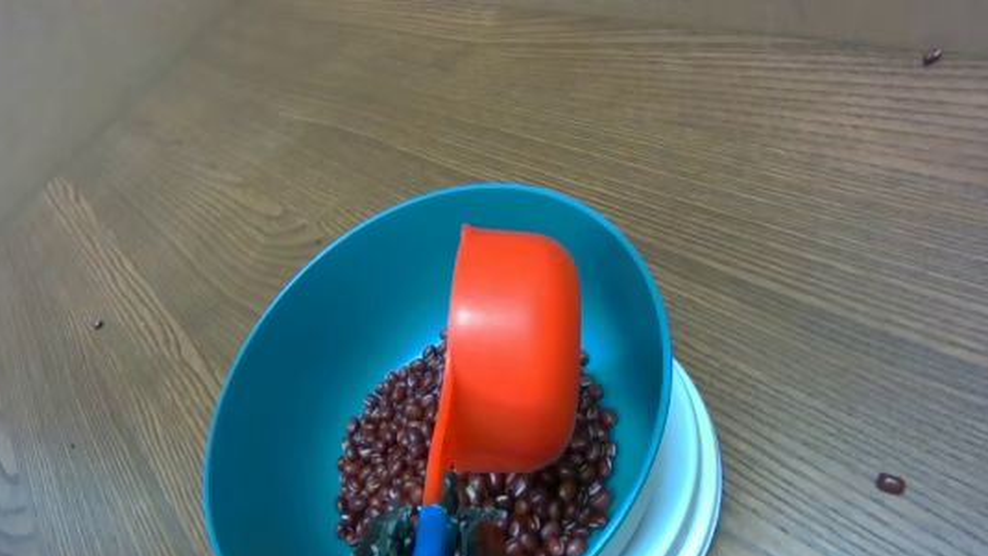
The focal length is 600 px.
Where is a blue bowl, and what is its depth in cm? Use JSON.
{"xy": [355, 316], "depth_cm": 26.8}
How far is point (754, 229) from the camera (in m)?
0.291
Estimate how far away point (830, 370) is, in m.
0.241
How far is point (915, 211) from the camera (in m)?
0.262
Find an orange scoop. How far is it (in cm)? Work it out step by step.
Position in the image: (512, 366)
Edges: (497, 472), (529, 234)
Size in the image = √((529 − 497)² + (472 − 234)²) = 240 px
Real size ≈ 5.9 cm
Distance = focal length × real size / size in the image = 600 × 5.9 / 240 = 14.8 cm
